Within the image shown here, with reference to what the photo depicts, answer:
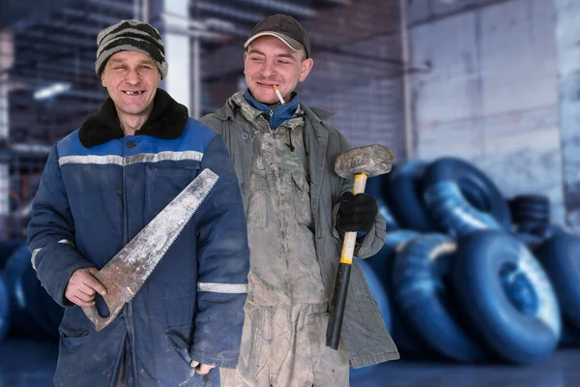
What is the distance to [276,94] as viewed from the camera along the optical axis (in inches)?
68.8

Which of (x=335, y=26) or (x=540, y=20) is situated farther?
(x=335, y=26)

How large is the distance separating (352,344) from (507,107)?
5582 millimetres

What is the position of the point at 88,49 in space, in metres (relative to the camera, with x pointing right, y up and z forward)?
(-2.78, 1.98, 8.75)

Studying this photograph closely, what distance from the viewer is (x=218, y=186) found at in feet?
4.50

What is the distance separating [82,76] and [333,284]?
403 inches

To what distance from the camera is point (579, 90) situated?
6199 millimetres

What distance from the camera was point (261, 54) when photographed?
175 centimetres

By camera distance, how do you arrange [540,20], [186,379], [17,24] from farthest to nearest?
[17,24]
[540,20]
[186,379]

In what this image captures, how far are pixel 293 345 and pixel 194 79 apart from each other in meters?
3.77

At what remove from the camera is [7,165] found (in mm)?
8305

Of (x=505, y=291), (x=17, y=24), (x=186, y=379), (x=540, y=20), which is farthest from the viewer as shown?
(x=17, y=24)

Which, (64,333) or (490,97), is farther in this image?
(490,97)

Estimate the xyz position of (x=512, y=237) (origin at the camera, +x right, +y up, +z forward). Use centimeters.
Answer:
(154, -30, 440)

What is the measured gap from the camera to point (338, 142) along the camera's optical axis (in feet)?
5.97

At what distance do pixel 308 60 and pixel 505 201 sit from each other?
188 inches

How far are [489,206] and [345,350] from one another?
4.73 m

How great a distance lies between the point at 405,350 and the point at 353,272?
2766mm

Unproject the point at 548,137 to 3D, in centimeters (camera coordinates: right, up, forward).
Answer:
(259, 56, 636)

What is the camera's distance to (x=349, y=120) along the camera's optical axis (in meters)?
7.61

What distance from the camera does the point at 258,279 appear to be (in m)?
1.66

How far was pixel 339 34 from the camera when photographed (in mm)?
7797

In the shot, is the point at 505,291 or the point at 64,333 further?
the point at 505,291
